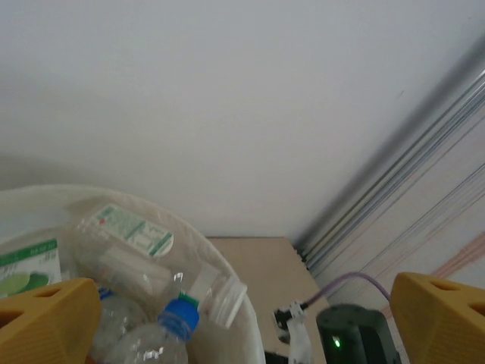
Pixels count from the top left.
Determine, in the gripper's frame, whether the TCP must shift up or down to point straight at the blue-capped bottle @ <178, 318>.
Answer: Go down.
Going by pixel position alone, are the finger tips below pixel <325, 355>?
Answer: No.
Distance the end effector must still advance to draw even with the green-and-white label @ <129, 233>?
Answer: Close to 14.1 cm.
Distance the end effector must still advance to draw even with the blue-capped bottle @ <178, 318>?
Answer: Close to 8.9 cm.
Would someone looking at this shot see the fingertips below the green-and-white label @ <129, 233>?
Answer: Yes.
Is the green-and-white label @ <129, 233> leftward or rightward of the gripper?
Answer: Going by the photo, left.
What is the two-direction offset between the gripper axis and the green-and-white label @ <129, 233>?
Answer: Go 9.9 cm left and 8.4 cm down.
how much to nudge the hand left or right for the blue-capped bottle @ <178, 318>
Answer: 4.9 cm left, roughly.
